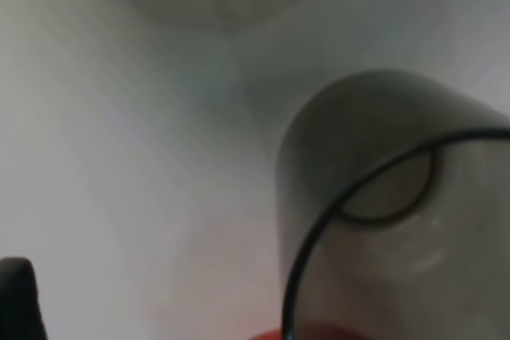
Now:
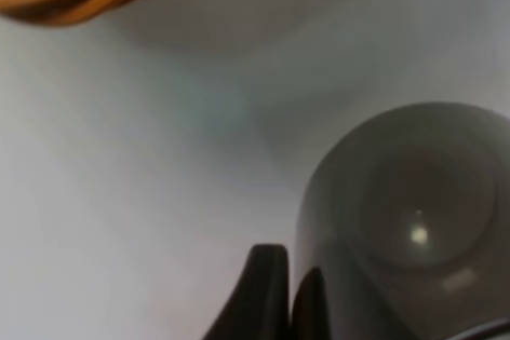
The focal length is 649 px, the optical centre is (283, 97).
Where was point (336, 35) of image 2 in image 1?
[317, 14]
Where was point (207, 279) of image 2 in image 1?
[198, 225]
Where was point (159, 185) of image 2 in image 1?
[159, 139]
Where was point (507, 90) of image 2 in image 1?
[458, 66]
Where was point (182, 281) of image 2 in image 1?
[175, 226]
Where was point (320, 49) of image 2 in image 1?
[303, 25]
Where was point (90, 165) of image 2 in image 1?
[99, 120]
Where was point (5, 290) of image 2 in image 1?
[18, 231]
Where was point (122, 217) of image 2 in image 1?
[125, 167]
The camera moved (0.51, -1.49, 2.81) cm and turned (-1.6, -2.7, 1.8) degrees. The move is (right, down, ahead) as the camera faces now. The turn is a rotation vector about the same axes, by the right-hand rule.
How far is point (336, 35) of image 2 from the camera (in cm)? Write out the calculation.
Match in image 1: (317, 14)
Lens distortion: small
Without the rotation = (317, 14) rotated by (1.6, 2.7, -1.8) degrees = (345, -6)
Parallax in y = -6 - 35 = -41 px
Pixels from centre = -6 - 97 = -103 px
Depth = (focal length × move down - pixels from centre × move ahead) / parallax = (649 × (-1.49) - (-103) × 2.81) / (-41) = (-967.01 - (-289.43)) / (-41) = -677.58 / (-41) = 16.5 cm
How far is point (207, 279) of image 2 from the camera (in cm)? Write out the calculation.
Match in image 1: (198, 225)
Lens distortion: small
Without the rotation = (198, 225) rotated by (1.6, 2.7, -1.8) degrees = (233, 208)
Parallax in y = 208 - 279 = -71 px
Pixels from centre = 208 - 97 = 111 px
Depth = (focal length × move down - pixels from centre × move ahead) / parallax = (649 × (-1.49) - 111 × 2.81) / (-71) = (-967.01 - 311.91) / (-71) = -1278.92 / (-71) = 18.0 cm
